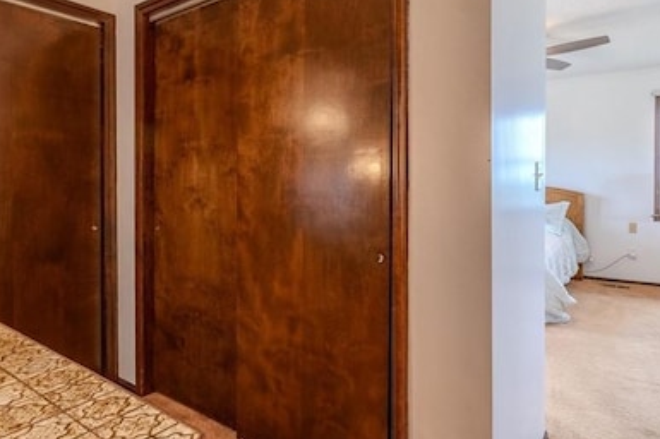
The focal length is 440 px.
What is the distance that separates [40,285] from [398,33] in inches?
81.6

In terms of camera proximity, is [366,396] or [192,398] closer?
[366,396]

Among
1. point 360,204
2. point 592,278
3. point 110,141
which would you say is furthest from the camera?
point 592,278

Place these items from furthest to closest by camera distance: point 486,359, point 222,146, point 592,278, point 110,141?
point 592,278
point 110,141
point 222,146
point 486,359

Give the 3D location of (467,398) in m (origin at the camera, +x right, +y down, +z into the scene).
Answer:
(0.40, 0.52, 1.32)

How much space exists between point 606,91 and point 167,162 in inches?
188

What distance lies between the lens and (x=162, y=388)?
2458mm

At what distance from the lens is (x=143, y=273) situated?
7.80 ft

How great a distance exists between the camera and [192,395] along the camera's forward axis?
90.7 inches

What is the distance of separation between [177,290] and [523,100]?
1.84 metres

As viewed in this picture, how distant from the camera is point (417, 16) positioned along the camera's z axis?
1.29 m

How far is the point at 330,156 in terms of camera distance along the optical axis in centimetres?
157

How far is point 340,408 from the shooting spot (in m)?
1.64

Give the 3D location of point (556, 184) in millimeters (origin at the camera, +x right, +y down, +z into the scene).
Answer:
(2717, -440, 5167)

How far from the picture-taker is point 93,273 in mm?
2430

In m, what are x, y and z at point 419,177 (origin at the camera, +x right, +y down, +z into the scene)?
(0.28, -0.14, 1.36)

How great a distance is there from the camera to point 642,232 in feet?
15.2

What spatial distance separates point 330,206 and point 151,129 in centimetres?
127

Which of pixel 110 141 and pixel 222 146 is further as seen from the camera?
pixel 110 141

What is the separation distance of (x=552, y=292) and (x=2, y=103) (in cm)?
376

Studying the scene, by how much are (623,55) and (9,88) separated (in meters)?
4.91

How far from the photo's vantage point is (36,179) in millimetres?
2169

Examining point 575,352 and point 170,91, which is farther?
point 575,352
